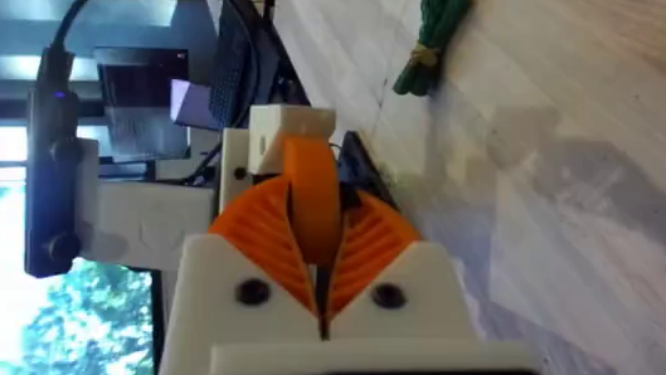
1. How much distance separates the camera from the spot at pixel (297, 273)?
A: 8.4 centimeters
B: 4.6 centimeters
C: 28.2 centimeters
D: 15.4 centimeters
D
2. How far is the spot at pixel (158, 28) located from the spot at pixel (63, 74)?
A: 300.3 centimeters
B: 161.7 centimeters
A
3. Camera distance of the spot at pixel (49, 330)?
A: 439.1 centimeters
B: 312.8 centimeters
B
4. Need to know the nearer one: the spot at pixel (158, 28) or the spot at pixel (63, 74).
A: the spot at pixel (158, 28)
B: the spot at pixel (63, 74)
B
5. How far away from the viewer does the spot at pixel (636, 96) sit?
A: 10.5 centimeters
B: 15.7 centimeters
C: 23.4 centimeters
C
